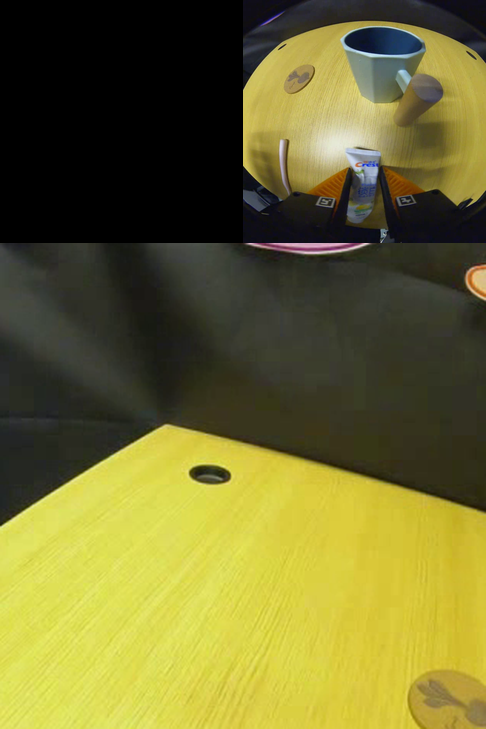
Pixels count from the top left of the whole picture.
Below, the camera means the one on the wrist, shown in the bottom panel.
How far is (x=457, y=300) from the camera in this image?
53.6cm

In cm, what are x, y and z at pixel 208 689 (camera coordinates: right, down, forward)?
(-2.5, 15.4, 30.4)

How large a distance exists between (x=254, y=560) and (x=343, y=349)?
0.339 meters

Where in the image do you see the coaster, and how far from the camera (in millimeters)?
(455, 706), 309 millimeters

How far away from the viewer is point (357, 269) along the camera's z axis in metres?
0.548

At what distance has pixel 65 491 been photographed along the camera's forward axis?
0.520 metres

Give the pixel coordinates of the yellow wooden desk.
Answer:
(219,638)

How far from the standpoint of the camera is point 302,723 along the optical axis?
28.8 cm

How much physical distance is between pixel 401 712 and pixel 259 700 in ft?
0.349

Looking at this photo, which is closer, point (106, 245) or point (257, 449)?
point (106, 245)

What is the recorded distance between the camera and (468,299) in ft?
1.741

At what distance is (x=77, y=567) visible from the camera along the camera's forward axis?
0.402 metres

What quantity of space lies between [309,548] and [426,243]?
1.458 ft

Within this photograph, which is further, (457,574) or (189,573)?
(457,574)

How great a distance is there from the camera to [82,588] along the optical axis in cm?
38.0

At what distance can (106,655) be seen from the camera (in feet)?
1.042

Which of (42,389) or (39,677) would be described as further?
(42,389)

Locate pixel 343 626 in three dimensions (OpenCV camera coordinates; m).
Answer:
(0.083, 0.132, 0.386)

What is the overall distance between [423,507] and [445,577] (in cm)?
18.2
